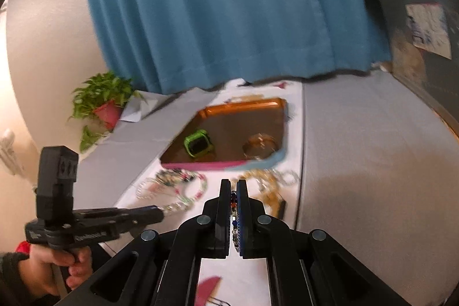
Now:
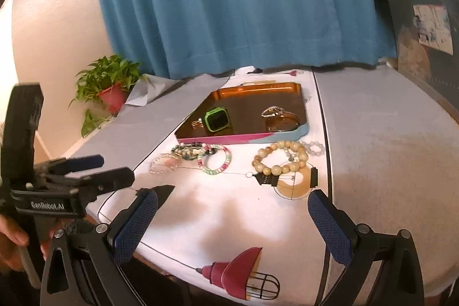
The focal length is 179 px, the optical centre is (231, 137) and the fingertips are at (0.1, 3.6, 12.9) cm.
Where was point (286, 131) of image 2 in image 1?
[260, 158]
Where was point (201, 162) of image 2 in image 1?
[178, 191]
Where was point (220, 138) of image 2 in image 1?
[198, 165]
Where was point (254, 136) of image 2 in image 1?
[230, 163]
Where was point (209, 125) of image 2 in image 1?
[190, 151]
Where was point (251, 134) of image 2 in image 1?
[226, 162]
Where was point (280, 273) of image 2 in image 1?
[235, 301]
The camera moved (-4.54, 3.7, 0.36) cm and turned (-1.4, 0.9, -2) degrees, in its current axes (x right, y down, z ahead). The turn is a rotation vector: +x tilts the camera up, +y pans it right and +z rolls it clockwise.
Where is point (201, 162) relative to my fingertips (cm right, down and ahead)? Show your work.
Match in image 1: (178, 191)
Lens distortion: too large to triangulate
Depth by eye ≈ 25.4 cm
Right of the camera ≈ -4.4 cm
Down from the camera ≈ 3.7 cm
Offset = (right, down, depth) − fingertips = (-4.4, 3.7, 25.4) − (0.1, 3.6, 12.9) = (-4.5, 0.1, 12.5) cm
Between the fingers? no
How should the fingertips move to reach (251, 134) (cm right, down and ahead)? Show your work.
Match in image 1: (226, 162)
Lens distortion: small
Without the rotation = (226, 162) rotated by (1.4, -0.9, 2) degrees = (222, 157)
Parallax in x = 222 − 251 = -29 px
Pixels from centre = 222 − 231 = -9 px
Depth = (focal length × move right − pixels from centre × move ahead) / parallax = (179 × (-4.54) − (-9) × 0.36) / (-29) = (-812.66 − (-3.24)) / (-29) = -809.42 / (-29) = 27.9 cm
Right of the camera = (x − centre x) × depth / focal length = (251 − 231) × 27.9 / 179 = 3.1 cm
Down from the camera = (y − centre y) × depth / focal length = (134 − 137) × 27.9 / 179 = -0.5 cm
Offset = (right, down, depth) − fingertips = (3.1, -0.5, 27.9) − (0.1, 3.6, 12.9) = (3.0, -4.1, 15.0) cm
Between the fingers? no
